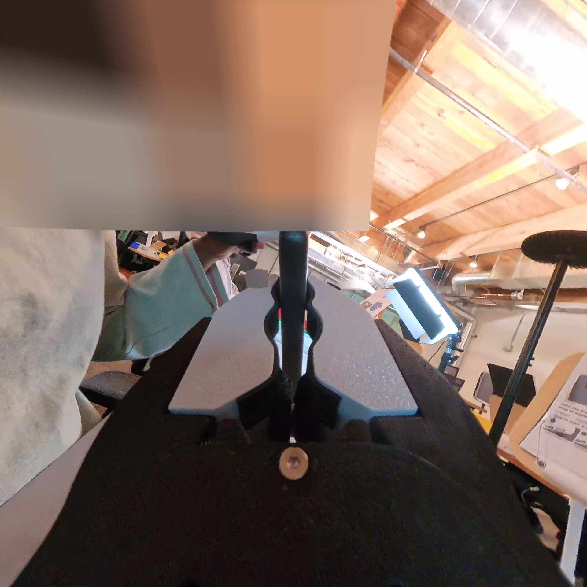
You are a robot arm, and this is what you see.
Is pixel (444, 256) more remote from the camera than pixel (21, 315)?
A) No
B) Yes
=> B
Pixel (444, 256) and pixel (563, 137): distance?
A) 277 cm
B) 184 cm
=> A
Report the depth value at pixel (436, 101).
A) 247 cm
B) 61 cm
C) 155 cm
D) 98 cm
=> A
